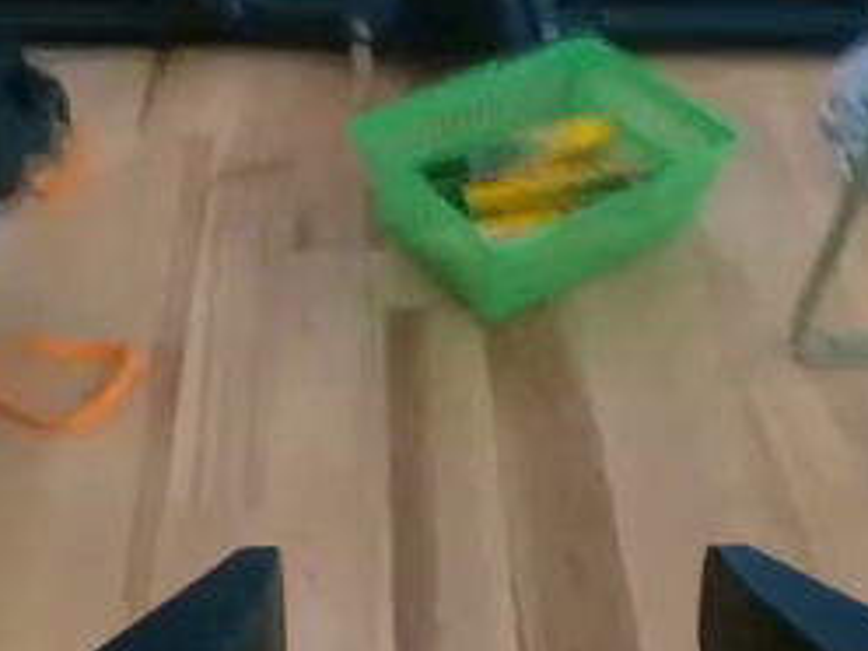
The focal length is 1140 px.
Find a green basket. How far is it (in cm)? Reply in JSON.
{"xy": [575, 78], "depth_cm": 59.0}
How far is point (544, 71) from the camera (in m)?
0.580
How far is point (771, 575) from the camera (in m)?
0.097
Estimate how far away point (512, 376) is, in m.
0.497
